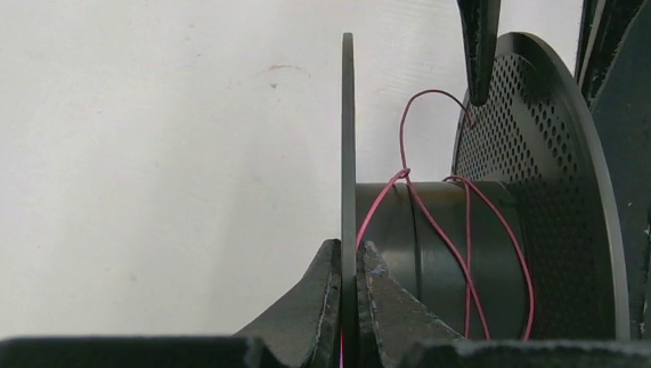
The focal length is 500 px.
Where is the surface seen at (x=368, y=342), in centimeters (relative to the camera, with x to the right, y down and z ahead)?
(0.7, 2.5, 7.6)

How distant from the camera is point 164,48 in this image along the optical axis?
0.415 meters

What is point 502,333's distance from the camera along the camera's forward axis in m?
0.158

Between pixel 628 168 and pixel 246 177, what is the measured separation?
289mm

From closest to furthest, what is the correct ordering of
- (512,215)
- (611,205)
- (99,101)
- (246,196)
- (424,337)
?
(424,337) → (611,205) → (512,215) → (246,196) → (99,101)

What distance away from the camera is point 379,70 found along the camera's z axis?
0.390 meters

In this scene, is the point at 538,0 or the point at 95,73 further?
the point at 95,73

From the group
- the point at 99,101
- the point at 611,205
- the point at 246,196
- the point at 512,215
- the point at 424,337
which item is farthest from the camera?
the point at 99,101

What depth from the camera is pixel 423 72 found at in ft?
1.265

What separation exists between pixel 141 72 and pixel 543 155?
352 millimetres

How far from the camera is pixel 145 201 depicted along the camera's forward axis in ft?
1.283

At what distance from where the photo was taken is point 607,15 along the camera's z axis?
135mm

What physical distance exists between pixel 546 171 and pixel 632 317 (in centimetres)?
27.0

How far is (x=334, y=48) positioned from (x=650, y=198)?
26.6 centimetres

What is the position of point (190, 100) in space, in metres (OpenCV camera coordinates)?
(-0.106, -0.066, 0.403)

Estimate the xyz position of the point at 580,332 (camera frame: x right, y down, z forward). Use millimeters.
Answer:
(66, 38, 122)

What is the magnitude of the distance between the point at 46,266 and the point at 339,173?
0.235m

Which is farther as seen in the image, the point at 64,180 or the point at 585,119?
the point at 64,180

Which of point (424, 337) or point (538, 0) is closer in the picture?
point (424, 337)

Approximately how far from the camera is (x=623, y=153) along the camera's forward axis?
356 mm

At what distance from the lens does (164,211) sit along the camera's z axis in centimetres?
38.8

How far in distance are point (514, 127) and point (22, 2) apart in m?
0.441

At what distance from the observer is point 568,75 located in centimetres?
13.4
